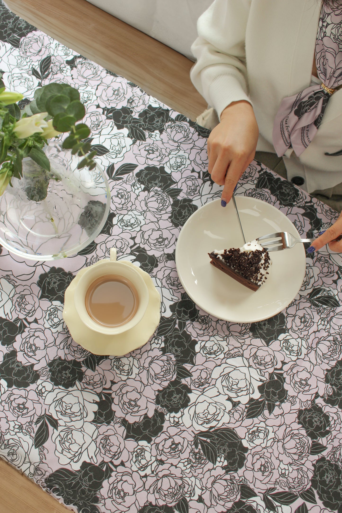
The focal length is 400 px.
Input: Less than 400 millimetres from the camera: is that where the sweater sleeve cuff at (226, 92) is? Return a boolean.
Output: false
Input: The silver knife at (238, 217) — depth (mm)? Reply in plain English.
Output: Estimated at 641 millimetres.
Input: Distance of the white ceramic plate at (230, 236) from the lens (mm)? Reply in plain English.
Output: Roughly 645 millimetres from the viewpoint.
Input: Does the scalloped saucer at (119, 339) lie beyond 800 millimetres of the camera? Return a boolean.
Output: false
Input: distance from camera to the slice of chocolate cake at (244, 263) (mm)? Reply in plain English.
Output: 603 millimetres or so.
